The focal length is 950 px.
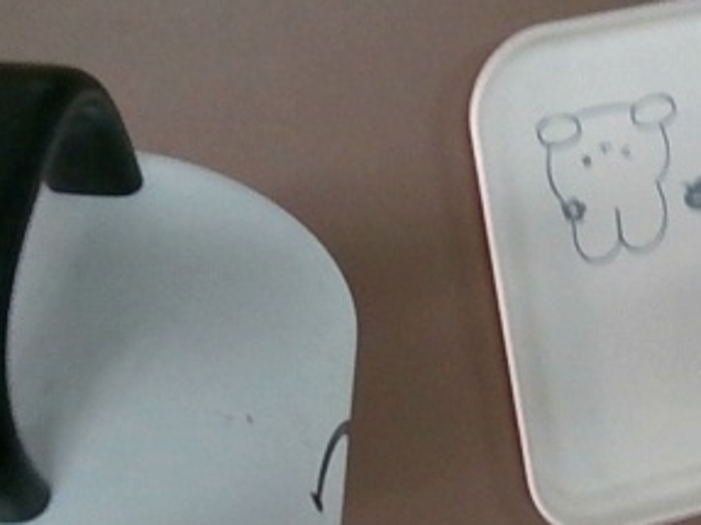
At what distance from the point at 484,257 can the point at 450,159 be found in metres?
0.042

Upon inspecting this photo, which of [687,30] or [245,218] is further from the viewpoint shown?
[687,30]

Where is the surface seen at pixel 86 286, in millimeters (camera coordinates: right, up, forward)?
(-37, -4, 135)

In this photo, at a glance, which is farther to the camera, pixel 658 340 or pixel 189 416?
pixel 658 340

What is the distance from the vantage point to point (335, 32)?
0.368 meters

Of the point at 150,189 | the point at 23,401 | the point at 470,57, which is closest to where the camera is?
the point at 23,401

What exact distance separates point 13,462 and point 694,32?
34.8 centimetres

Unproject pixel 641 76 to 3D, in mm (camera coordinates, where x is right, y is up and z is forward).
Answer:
(117, 74, 384)

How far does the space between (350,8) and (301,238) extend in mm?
227

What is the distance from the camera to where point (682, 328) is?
40.4 centimetres

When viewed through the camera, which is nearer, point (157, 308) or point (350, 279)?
point (157, 308)

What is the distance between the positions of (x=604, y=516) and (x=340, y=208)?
0.181 meters

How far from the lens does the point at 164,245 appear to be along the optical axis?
0.143 metres

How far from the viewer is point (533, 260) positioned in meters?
0.390

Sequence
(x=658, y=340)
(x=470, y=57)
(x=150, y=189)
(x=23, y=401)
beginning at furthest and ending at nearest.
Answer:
1. (x=658, y=340)
2. (x=470, y=57)
3. (x=150, y=189)
4. (x=23, y=401)

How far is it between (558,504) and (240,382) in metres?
0.303

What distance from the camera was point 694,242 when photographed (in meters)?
0.399

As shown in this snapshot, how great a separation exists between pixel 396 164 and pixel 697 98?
0.417ft

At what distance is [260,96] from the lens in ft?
1.205

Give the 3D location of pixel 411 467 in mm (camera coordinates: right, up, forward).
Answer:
(26, -88, 400)

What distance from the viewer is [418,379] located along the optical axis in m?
0.394

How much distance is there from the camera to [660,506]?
1.356 ft

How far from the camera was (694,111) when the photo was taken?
0.389 m
